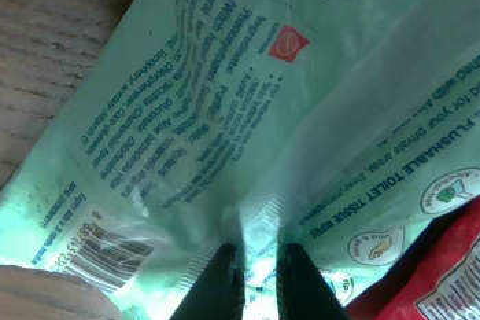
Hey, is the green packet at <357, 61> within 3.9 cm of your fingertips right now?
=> no
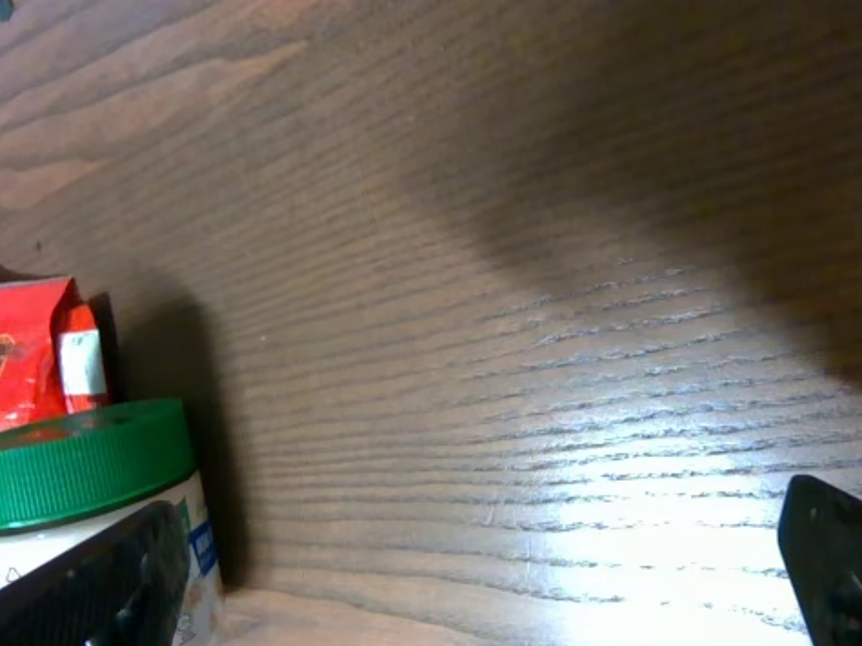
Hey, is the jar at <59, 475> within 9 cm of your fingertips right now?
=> no
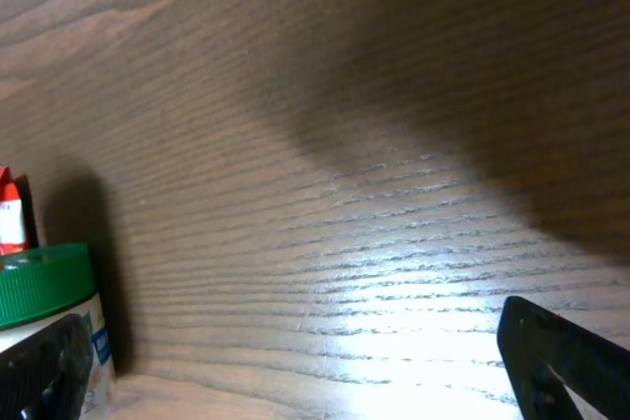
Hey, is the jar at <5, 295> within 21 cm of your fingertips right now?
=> yes
